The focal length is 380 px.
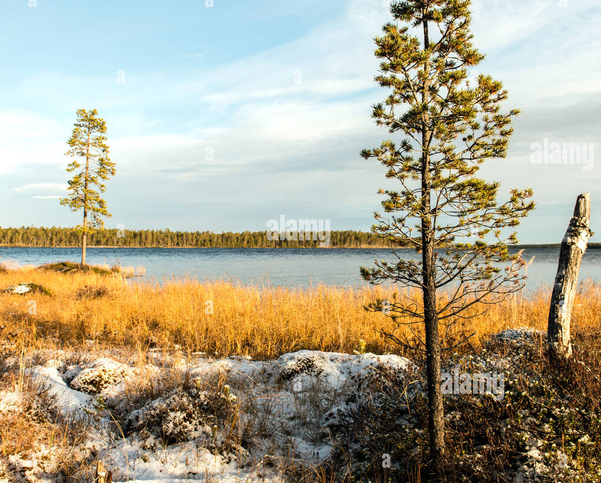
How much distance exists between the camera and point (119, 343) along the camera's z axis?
7.87 m

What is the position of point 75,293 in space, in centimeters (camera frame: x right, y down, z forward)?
(-819, 193, 1385)

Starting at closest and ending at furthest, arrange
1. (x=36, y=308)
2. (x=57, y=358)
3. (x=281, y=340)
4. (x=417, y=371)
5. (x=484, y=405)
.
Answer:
(x=484, y=405) → (x=417, y=371) → (x=57, y=358) → (x=281, y=340) → (x=36, y=308)

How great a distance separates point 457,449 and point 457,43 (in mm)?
3615

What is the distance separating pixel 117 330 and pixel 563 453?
815 centimetres

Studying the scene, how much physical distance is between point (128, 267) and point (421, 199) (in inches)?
1039

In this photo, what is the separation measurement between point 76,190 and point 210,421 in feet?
76.9

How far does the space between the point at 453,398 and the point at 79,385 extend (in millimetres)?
4831

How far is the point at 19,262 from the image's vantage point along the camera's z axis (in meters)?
34.3

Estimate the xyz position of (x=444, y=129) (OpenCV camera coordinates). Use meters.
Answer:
(1.20, -0.93, 3.24)

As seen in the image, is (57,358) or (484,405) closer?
(484,405)

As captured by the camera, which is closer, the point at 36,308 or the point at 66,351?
the point at 66,351

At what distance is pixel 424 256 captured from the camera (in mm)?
3332

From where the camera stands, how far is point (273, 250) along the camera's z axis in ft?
224

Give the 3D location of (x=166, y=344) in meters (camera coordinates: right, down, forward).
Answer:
(-2.67, 2.06, 7.52)

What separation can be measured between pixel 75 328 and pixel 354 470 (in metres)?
7.90

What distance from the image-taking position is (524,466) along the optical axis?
322 cm

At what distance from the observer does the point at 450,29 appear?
3.45 m

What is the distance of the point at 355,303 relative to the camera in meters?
10.6

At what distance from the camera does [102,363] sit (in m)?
5.64

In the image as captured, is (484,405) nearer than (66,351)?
Yes

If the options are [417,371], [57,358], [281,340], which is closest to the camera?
[417,371]

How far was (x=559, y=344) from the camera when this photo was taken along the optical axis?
16.4 ft
